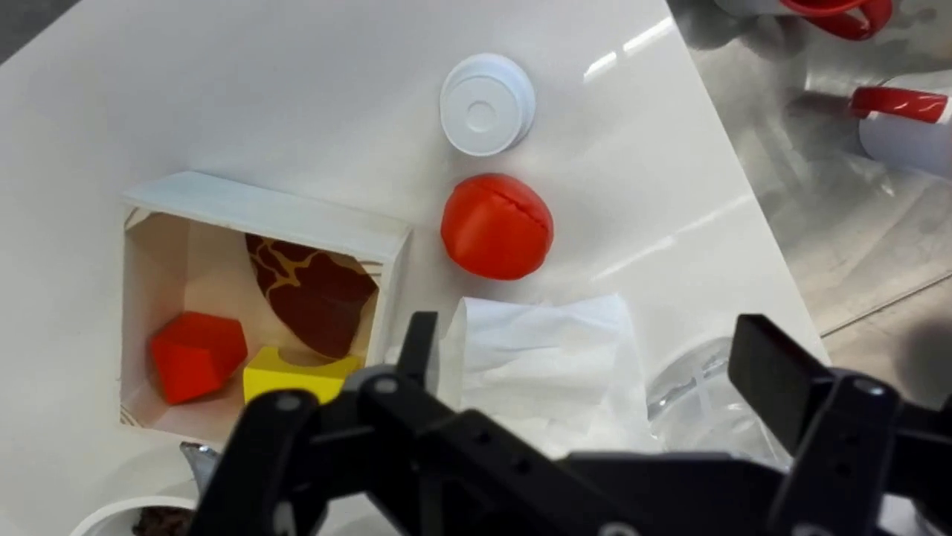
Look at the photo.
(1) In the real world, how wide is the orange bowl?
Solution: 57 mm
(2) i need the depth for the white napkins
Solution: 279 mm
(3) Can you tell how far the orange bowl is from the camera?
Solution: 266 mm
